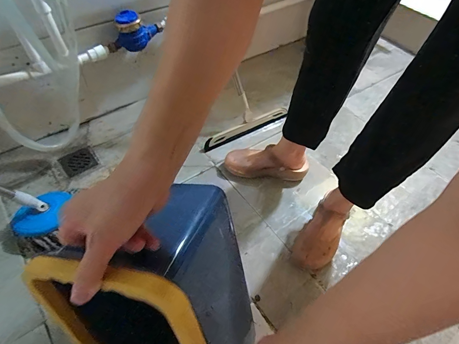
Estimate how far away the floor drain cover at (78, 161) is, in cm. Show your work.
Opposite edges: (62, 169), (94, 153)
Real span ≈ 11.8 cm
Apparent span = √((94 − 62)² + (169 − 153)²) = 36 px
Focal length ≈ 290 px
Distance = focal length × real span / apparent span = 290 × 11.8 / 36 = 95.1 cm
